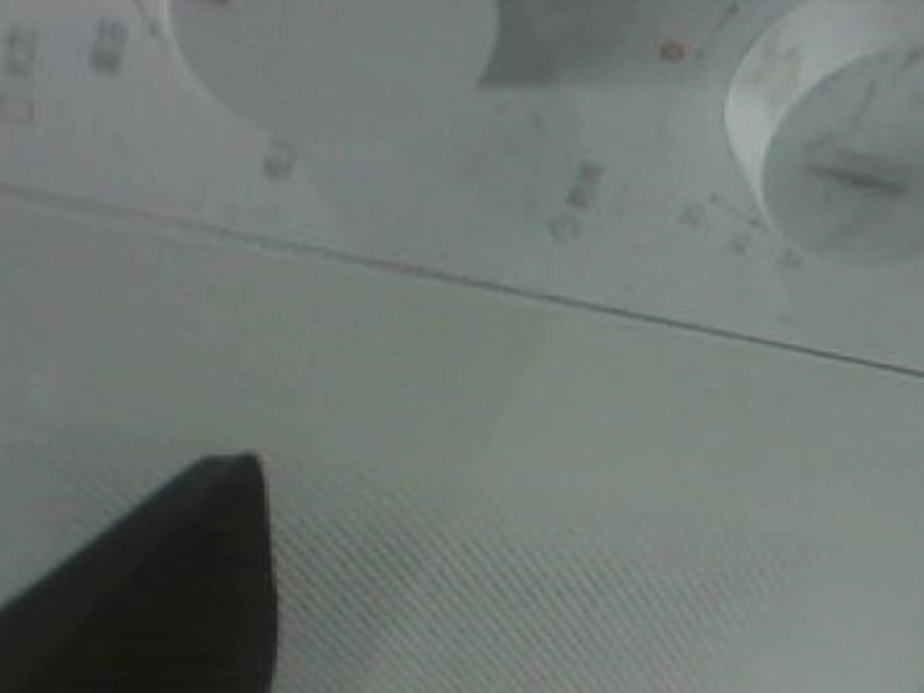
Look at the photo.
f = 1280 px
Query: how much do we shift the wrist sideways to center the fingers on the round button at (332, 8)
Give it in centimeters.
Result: left 3.2
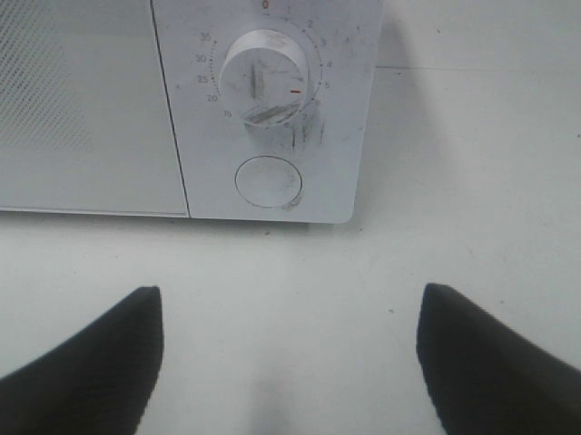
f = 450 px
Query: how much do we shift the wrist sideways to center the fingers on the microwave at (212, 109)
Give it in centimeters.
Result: left 3.4
